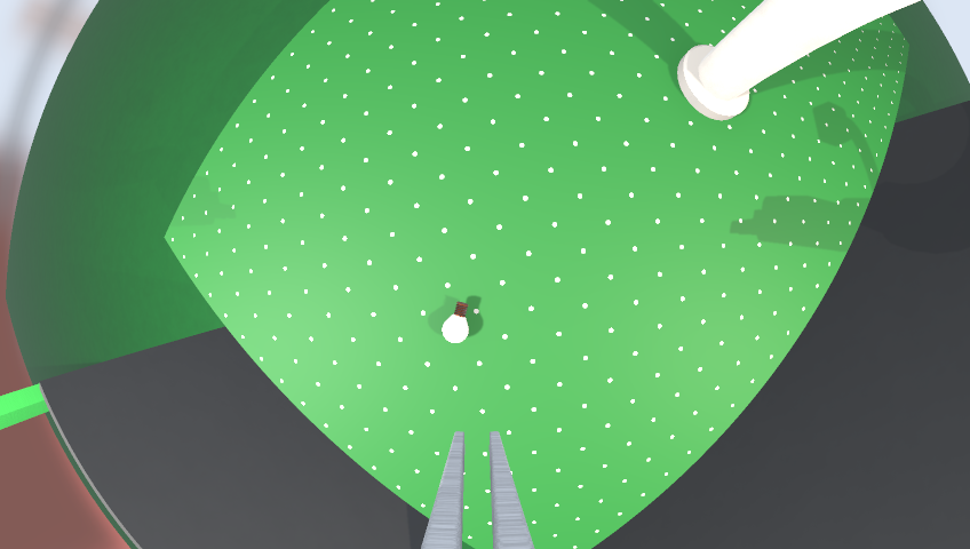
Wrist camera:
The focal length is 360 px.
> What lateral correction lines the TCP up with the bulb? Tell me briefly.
About 0.019m to the left.
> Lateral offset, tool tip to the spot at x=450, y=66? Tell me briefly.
0.028m to the left, approximately.
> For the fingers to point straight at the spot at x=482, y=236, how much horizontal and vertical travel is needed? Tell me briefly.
Shift it 0.005m to the right and 0.007m up.
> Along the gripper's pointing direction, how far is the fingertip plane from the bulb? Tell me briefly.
Estimated 0.219m.
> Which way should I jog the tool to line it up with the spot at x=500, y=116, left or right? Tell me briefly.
My answer: right.
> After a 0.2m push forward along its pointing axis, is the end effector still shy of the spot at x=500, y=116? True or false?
True
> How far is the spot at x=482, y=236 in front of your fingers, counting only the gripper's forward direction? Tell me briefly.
0.261m along the approach axis.
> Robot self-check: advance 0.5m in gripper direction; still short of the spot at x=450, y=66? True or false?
False
